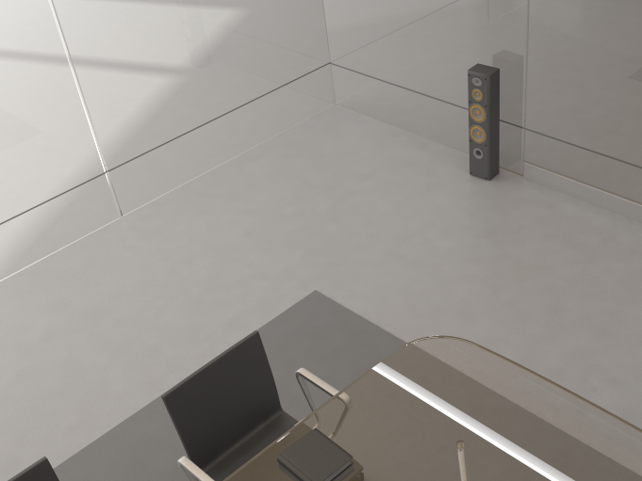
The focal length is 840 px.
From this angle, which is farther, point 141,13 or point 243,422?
point 141,13

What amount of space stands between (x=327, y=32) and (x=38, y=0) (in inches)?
82.2

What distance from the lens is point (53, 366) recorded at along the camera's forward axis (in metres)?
4.26

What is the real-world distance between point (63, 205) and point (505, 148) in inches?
106

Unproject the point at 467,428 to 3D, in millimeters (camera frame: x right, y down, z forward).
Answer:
(469, 605, 2643)

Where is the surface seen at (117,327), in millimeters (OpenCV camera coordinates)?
(-1064, 456, 4450)

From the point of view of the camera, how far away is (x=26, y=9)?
4.47 m

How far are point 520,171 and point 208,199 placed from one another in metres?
1.97

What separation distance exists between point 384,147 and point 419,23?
34.2 inches

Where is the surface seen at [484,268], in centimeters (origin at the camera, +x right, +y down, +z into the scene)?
(88, 15, 445)

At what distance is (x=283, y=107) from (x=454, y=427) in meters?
3.68

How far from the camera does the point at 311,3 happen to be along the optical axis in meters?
5.76

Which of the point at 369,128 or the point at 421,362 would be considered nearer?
the point at 421,362

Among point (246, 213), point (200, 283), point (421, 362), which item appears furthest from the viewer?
point (246, 213)

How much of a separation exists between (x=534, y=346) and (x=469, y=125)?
164 centimetres

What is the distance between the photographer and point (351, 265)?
4624mm

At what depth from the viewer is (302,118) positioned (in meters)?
6.08

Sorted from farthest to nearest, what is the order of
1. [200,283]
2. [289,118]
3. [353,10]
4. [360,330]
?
[289,118] > [353,10] > [200,283] > [360,330]

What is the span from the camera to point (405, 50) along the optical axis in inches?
213

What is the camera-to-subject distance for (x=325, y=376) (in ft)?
12.9

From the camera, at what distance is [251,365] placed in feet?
10.0

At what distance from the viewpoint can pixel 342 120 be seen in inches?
238

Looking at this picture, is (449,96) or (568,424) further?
(449,96)
